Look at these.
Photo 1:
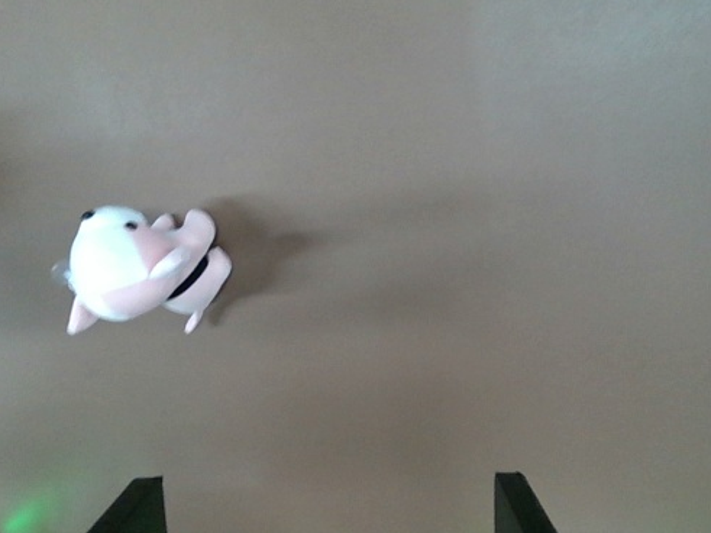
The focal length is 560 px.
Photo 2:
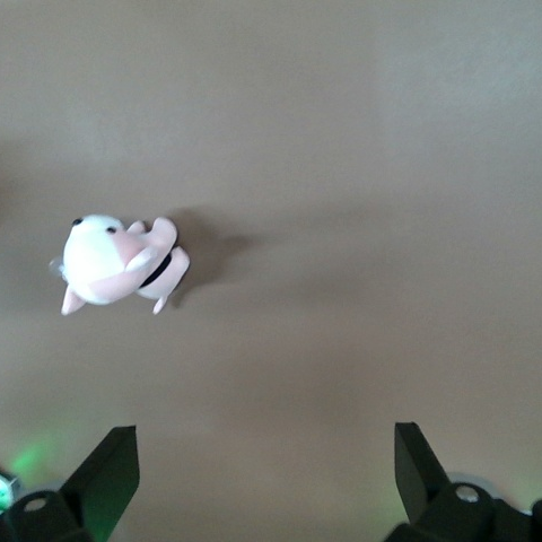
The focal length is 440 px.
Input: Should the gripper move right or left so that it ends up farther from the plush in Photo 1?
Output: right
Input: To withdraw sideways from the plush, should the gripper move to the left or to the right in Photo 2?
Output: right
